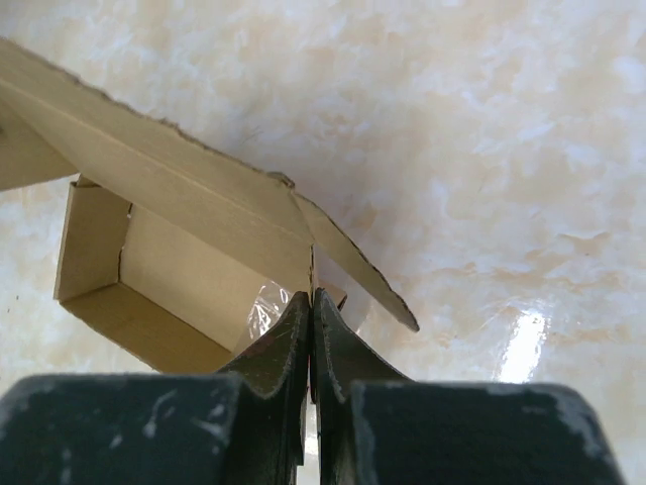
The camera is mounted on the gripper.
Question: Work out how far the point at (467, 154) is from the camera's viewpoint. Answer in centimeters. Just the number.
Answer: 26.6

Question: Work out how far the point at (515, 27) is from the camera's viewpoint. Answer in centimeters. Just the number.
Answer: 26.4

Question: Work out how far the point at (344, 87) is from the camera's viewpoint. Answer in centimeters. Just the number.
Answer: 29.3

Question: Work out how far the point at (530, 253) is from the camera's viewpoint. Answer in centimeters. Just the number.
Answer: 25.1

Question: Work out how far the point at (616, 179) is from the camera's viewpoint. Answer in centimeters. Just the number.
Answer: 24.1

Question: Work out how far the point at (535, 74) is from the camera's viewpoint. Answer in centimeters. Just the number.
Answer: 25.8

